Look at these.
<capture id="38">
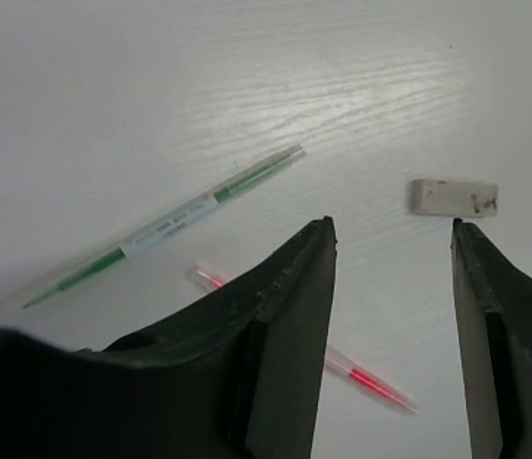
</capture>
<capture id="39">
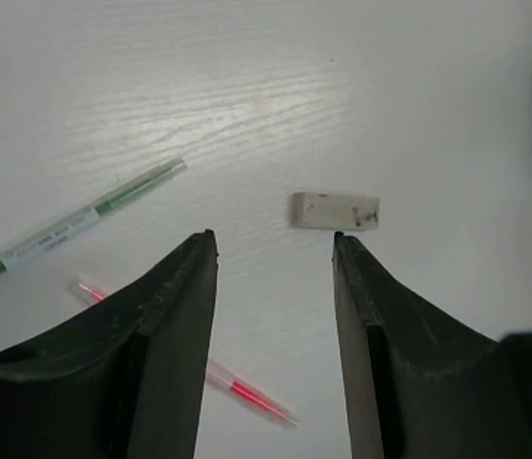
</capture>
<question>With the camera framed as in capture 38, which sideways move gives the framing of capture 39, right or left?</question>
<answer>right</answer>
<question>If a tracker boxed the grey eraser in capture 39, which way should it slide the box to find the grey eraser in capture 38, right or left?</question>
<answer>right</answer>
